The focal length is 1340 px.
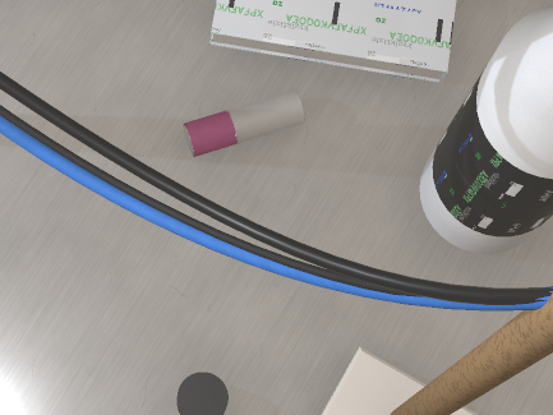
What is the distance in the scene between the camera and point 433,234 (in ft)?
2.641

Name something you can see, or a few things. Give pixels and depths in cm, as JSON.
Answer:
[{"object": "cap", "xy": [202, 399], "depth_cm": 74.7}]

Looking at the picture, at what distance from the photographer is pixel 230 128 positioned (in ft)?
2.596

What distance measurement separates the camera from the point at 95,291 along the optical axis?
0.778 meters

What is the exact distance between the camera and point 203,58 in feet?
2.703

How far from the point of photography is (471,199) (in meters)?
0.729

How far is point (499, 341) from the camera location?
51.0 cm
